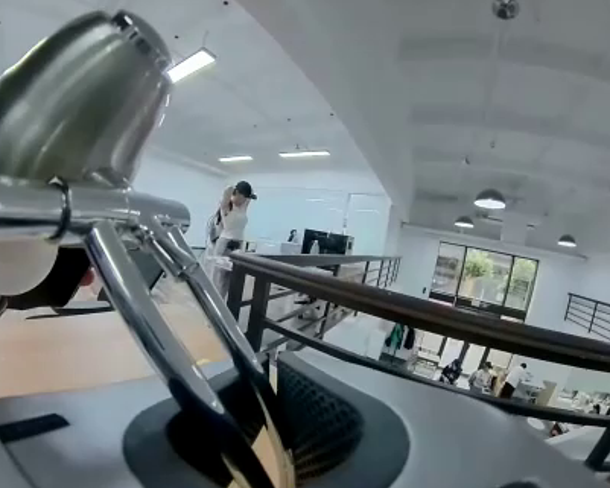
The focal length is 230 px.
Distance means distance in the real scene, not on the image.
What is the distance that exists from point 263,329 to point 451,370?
672.3 cm

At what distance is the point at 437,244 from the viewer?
22.634 feet

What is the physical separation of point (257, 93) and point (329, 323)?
4.067m

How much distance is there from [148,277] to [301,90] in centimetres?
394.3

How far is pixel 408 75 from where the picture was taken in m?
2.746

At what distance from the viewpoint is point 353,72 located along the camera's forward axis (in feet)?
4.919

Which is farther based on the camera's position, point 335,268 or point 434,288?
point 434,288

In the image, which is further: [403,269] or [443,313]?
[403,269]

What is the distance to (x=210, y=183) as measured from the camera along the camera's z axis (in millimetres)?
6135

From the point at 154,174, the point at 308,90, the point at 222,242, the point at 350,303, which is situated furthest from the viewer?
the point at 154,174

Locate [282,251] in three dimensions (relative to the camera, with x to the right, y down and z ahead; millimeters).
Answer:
(-217, 73, 2190)

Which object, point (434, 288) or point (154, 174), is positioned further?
point (434, 288)

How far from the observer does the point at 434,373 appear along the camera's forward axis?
21.580 ft

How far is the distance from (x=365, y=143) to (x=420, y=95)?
1.899m

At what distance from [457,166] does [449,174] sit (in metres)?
0.414

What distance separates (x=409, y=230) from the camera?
7.156m

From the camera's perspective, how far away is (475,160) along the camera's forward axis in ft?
14.361

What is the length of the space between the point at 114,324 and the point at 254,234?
5.315 m

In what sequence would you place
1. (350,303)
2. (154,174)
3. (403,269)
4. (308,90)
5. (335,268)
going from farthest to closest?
1. (403,269)
2. (154,174)
3. (308,90)
4. (335,268)
5. (350,303)

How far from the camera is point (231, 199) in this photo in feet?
7.987

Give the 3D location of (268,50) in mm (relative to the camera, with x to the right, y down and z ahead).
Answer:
(-457, -2773, 2711)

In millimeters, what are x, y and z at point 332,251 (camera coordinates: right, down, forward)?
(442, 121, 3701)

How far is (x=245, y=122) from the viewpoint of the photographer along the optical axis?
490.3cm
